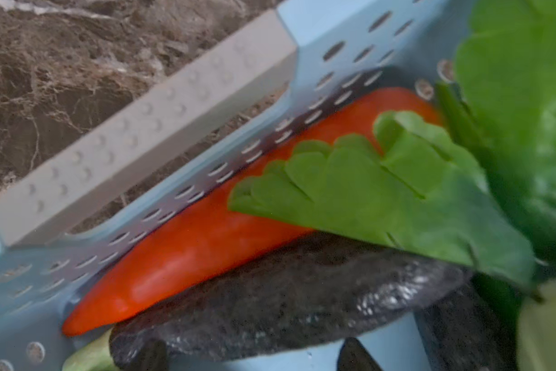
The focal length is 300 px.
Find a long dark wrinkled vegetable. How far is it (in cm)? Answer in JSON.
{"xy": [331, 287], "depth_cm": 10.6}
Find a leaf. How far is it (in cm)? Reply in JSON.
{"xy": [409, 200], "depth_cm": 9.1}
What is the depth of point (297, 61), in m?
0.074
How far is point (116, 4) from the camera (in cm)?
16.3
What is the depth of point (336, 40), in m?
0.077
